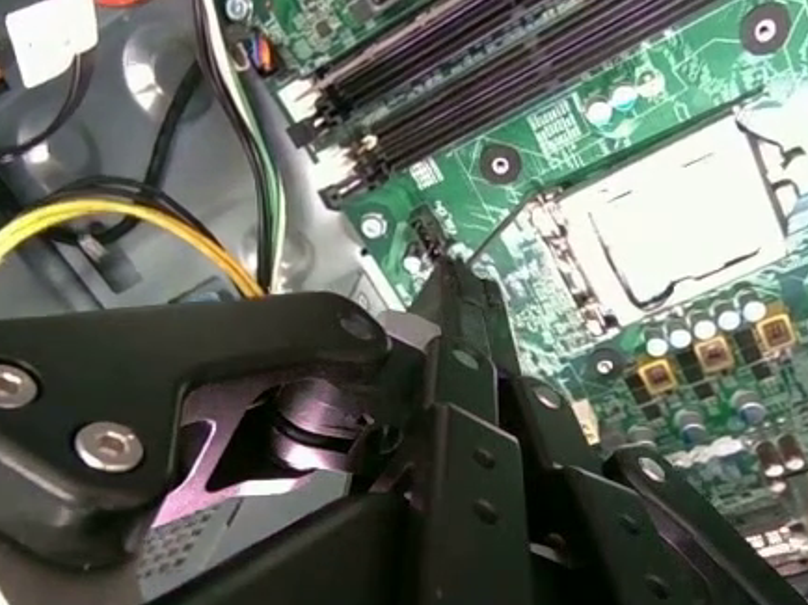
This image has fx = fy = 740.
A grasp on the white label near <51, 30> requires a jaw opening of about 1.3 cm.
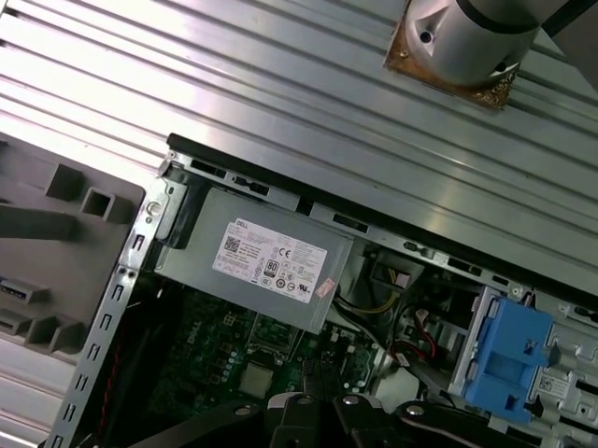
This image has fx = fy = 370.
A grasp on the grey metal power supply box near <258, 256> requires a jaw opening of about 7.7 cm.
